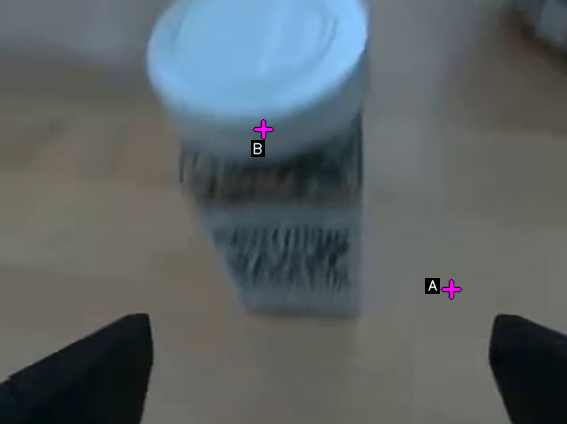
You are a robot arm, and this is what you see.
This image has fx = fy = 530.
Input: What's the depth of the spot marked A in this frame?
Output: About 7.5 inches.
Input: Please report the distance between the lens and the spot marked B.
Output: About 4.0 inches.
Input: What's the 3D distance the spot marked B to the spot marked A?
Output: About 4.6 inches.
